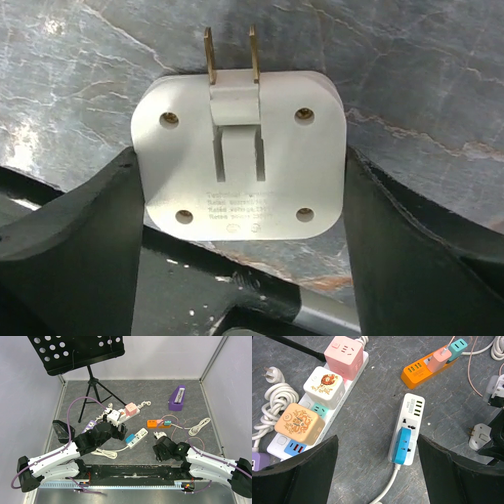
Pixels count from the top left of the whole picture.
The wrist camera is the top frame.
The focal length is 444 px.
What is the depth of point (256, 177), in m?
0.138
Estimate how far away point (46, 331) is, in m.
0.069
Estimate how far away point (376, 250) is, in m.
0.105
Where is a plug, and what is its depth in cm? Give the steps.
Position in the image: (240, 157)
Edge pixels: (131, 134), (345, 134)
Apparent span = 345 - 131 = 214 px
True span ≈ 6.5 cm
Depth = focal length × true span / apparent span = 444 × 6.5 / 214 = 13.5 cm
